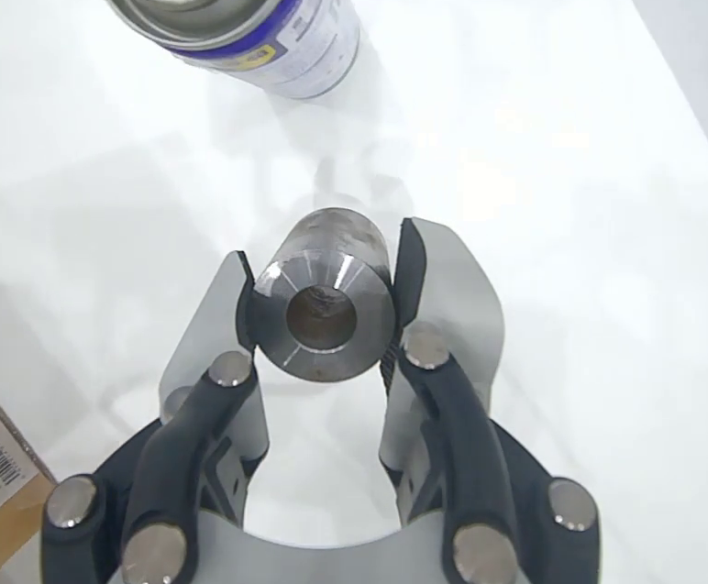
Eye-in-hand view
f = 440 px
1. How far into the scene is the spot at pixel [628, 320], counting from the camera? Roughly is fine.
Depth: 0.19 meters.
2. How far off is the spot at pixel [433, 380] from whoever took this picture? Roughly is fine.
Roughly 0.08 meters from the viewpoint.
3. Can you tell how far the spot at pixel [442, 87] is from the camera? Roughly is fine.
It's about 0.17 meters away.
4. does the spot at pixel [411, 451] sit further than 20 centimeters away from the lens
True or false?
false
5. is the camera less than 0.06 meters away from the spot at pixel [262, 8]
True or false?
false
